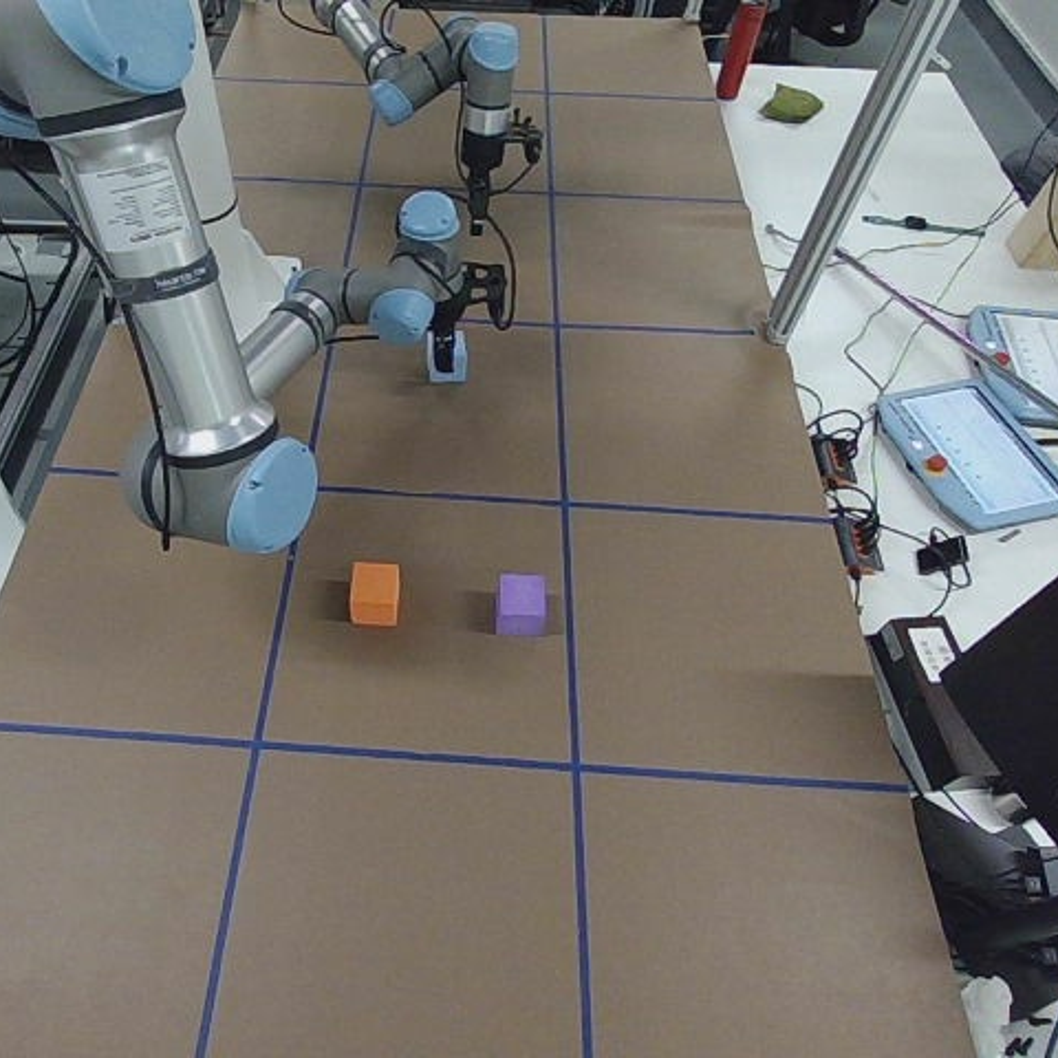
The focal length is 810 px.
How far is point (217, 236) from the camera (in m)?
1.299
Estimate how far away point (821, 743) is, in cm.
102.0
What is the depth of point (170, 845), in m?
0.948
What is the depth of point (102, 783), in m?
0.988
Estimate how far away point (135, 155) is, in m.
0.633
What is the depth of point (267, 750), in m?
1.016
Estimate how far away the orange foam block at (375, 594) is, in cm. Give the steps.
Physical size ~ 8.6 cm
Edge pixels: (375, 563), (375, 624)
Size in pixels = 624 - 563 = 61 px
Depth = focal length * physical size / size in pixels = 810 * 8.6 / 61 = 114.2 cm
